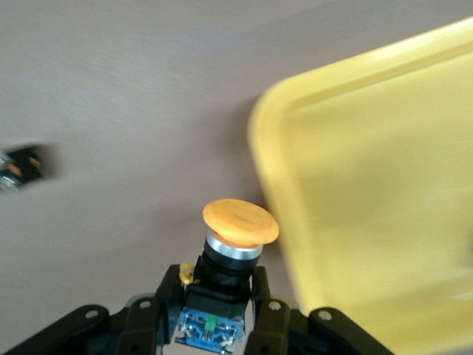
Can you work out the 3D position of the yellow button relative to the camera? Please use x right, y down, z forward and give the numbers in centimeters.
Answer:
(0.1, 2.1, 13.2)
